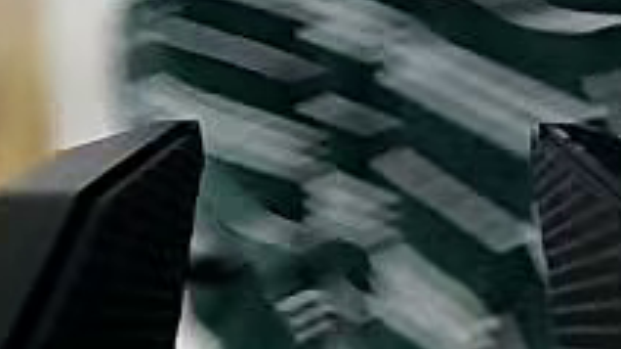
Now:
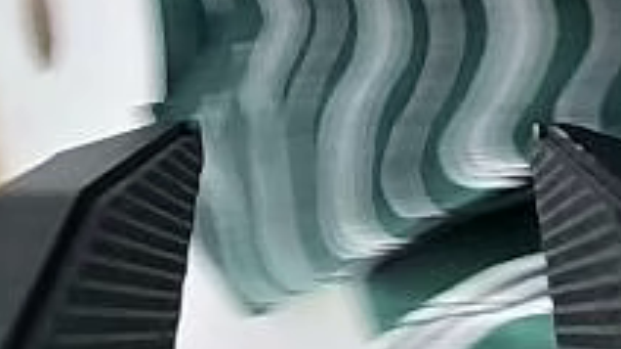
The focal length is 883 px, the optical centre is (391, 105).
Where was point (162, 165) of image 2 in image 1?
on the gripper
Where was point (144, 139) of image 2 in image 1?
on the gripper
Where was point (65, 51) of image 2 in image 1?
out of view
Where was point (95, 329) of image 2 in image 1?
on the gripper
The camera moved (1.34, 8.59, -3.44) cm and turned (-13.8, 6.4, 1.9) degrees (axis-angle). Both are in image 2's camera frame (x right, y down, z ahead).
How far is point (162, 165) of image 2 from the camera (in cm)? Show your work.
Match in image 1: it moves with the camera, so can't triangulate
Estimated depth ≈ 8.7 cm
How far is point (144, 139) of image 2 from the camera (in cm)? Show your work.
Match in image 1: it moves with the camera, so can't triangulate
Estimated depth ≈ 9.0 cm
